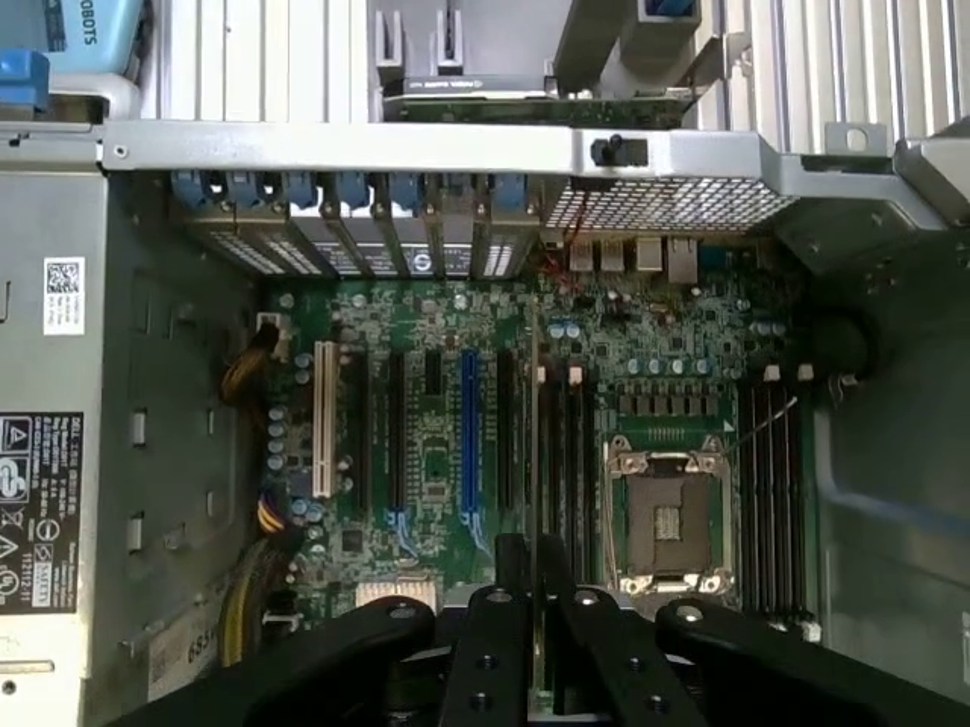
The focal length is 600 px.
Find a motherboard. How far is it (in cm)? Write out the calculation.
Pixel: (564, 402)
Endpoints: (267, 443), (774, 425)
Size in pixels = sqrt((774 - 267)^2 + (443 - 425)^2) = 507 px
Actual size ≈ 29.4 cm
Depth = focal length * actual size / size in pixels = 600 * 29.4 / 507 = 34.8 cm
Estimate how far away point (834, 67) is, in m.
0.397
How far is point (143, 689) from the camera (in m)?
0.226
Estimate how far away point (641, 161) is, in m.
0.207
